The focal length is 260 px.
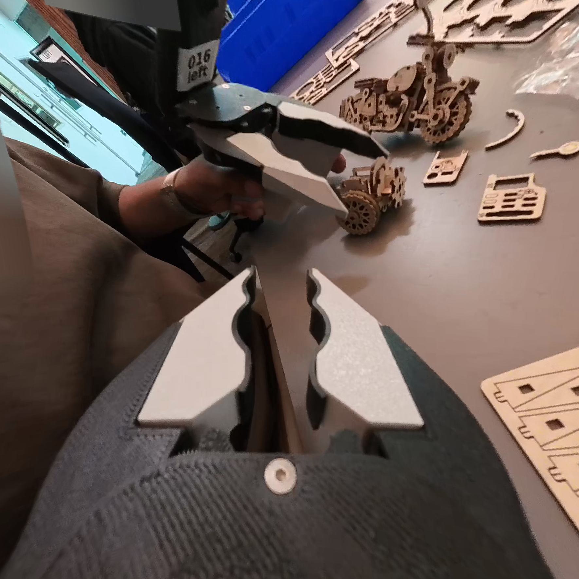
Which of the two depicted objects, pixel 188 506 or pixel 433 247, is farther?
pixel 433 247

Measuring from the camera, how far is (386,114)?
233mm

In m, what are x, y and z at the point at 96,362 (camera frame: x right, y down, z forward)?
(-0.136, 0.051, 0.181)

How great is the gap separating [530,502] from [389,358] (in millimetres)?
88

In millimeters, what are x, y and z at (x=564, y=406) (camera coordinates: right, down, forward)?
(110, 47, 108)

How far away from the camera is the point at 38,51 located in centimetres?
119.5

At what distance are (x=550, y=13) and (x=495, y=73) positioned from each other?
57mm

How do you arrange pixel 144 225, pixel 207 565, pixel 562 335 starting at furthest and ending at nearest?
pixel 144 225, pixel 562 335, pixel 207 565

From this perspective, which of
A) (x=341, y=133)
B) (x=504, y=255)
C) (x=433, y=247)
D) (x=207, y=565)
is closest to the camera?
(x=207, y=565)

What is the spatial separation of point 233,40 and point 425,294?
0.57 meters

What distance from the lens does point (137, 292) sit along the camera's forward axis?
0.809ft

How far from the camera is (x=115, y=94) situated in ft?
5.70

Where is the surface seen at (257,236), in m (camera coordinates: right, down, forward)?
(-0.037, -0.060, 0.299)

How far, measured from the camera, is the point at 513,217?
0.15 m

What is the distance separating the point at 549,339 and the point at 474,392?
40 millimetres

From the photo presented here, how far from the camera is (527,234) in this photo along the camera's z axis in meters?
0.15

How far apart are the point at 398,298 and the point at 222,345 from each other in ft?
0.42

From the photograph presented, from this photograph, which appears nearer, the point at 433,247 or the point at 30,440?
the point at 30,440

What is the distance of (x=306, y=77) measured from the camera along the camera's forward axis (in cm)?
46.3

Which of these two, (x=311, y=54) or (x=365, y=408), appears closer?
(x=365, y=408)

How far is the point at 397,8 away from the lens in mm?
386

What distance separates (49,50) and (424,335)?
1987mm

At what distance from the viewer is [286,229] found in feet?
0.90
